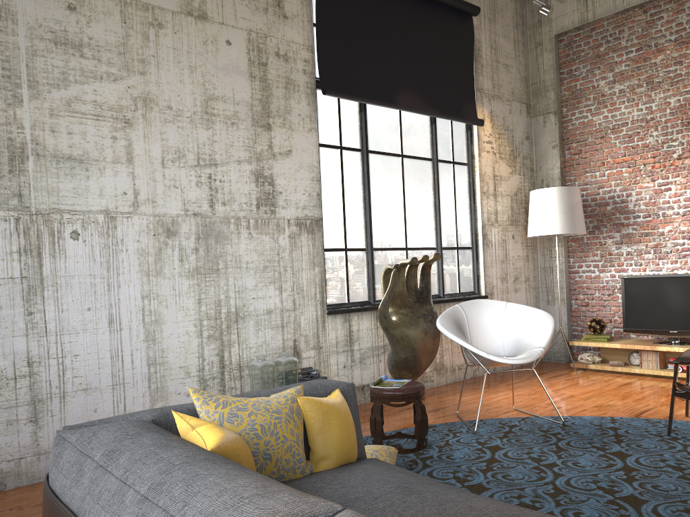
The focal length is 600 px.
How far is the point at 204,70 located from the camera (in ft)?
16.3

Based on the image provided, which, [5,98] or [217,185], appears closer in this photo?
[5,98]

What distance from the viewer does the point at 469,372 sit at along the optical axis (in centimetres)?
715

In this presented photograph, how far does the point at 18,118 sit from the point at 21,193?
51 cm

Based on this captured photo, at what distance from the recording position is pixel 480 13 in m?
7.48

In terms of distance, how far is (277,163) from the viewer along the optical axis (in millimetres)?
5434

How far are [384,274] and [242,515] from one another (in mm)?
4595

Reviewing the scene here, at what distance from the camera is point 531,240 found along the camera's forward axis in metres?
8.08

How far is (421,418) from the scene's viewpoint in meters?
4.66

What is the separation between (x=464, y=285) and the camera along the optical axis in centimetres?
730

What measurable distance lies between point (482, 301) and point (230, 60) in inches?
121

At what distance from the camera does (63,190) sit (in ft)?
13.9

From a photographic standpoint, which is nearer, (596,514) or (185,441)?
(185,441)

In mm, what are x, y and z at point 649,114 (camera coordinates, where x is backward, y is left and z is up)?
(-7120, -3635, 1945)

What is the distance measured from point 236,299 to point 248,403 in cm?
295

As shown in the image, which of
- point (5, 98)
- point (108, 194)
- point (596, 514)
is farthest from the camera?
point (108, 194)

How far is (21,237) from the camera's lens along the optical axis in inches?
160

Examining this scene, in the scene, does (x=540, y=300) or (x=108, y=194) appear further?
(x=540, y=300)

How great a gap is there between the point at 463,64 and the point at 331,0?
2.07 metres

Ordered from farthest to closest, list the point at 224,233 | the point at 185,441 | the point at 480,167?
the point at 480,167, the point at 224,233, the point at 185,441

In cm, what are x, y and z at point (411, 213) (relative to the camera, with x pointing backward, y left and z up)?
(-672, -75, 72)

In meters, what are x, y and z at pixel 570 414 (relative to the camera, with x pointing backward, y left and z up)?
(-5.23, -1.97, -1.20)

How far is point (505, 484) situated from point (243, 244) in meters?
2.88
